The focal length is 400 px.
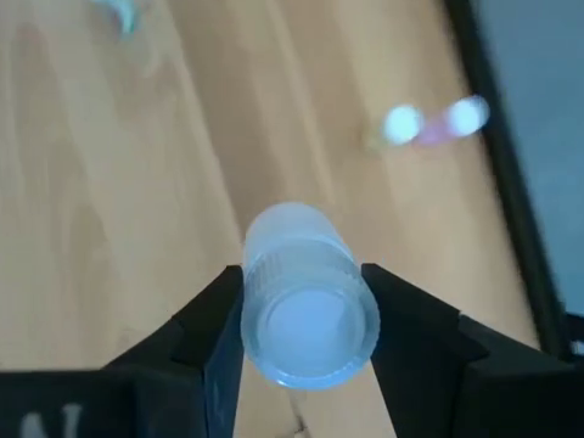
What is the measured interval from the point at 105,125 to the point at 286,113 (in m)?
0.149

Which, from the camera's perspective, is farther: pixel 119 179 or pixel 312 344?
pixel 119 179

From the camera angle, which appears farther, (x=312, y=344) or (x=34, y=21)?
(x=34, y=21)

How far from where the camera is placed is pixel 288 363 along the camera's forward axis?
3.43 inches

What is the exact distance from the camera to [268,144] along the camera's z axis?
34.2cm

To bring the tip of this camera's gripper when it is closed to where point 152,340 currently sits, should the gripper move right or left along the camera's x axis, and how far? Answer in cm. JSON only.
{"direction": "left", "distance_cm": 2.6}

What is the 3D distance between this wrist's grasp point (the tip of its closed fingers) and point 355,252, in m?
0.255

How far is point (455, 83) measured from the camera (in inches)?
14.72

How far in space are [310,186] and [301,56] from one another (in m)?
0.115

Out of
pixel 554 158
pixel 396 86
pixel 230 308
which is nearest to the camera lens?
pixel 230 308

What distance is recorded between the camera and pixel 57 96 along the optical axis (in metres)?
0.267

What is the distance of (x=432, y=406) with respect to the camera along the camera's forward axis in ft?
0.233

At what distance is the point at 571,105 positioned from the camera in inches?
53.82

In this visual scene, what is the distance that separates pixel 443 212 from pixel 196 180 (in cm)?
22.8

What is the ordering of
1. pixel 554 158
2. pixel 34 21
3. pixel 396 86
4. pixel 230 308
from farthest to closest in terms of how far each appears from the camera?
pixel 554 158 > pixel 396 86 > pixel 34 21 > pixel 230 308

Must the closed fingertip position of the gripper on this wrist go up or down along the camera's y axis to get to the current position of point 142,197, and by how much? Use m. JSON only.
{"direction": "up", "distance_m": 0.033}

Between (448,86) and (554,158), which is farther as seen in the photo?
(554,158)

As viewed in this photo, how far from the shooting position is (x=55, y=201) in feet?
0.880

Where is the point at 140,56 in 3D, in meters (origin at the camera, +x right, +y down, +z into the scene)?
(-0.110, -0.118, 0.278)

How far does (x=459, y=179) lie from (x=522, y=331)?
0.522ft

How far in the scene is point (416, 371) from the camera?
0.076m

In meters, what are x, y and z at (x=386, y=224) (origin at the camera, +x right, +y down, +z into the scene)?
(0.084, 0.005, 0.364)

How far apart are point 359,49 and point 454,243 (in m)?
0.198

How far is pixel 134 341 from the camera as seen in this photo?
28.0 cm

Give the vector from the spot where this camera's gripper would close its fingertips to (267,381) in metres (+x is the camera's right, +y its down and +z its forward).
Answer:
(-0.022, 0.106, 0.189)

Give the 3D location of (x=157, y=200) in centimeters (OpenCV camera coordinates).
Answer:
(-9.9, -1.4, 28.2)

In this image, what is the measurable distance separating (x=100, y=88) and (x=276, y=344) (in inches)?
10.25
